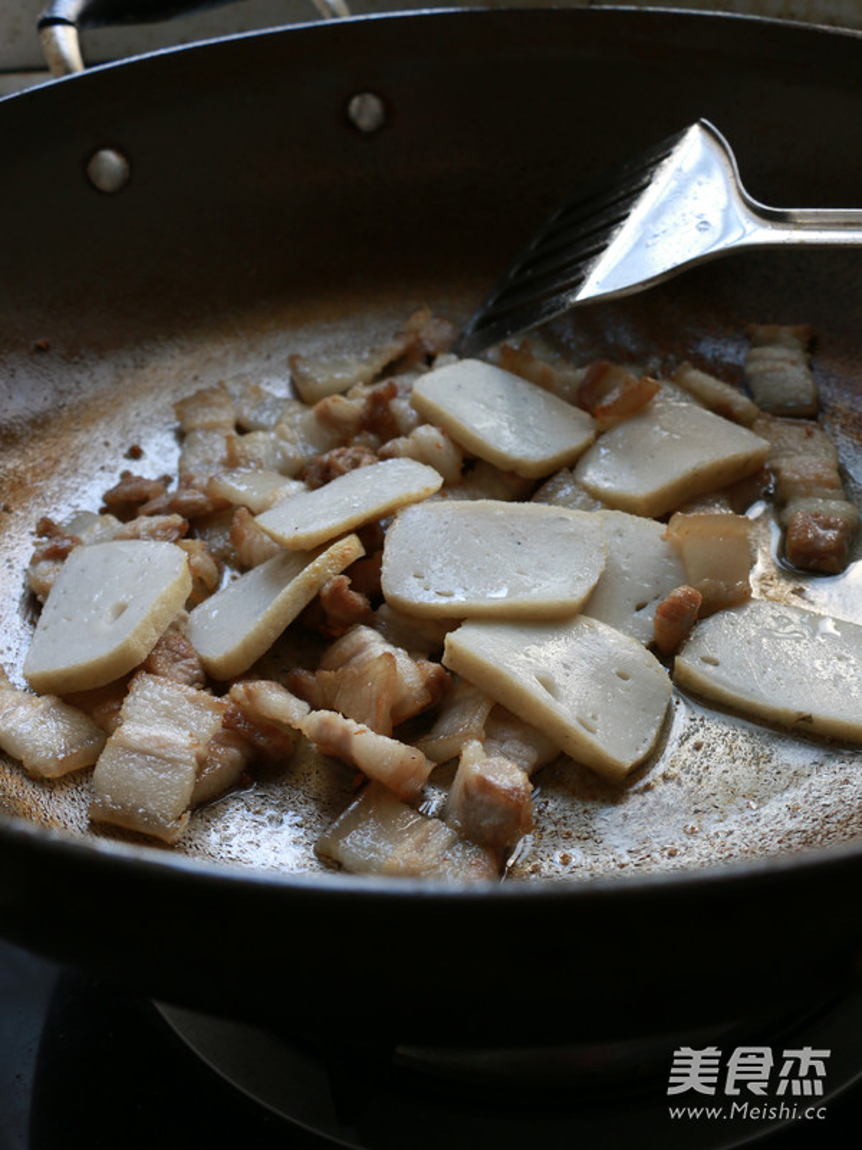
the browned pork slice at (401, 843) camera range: 339 mm
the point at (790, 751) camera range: 367 mm
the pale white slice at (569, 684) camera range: 360 mm
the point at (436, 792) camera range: 360 mm
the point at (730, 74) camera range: 476 mm
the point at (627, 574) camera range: 392 mm
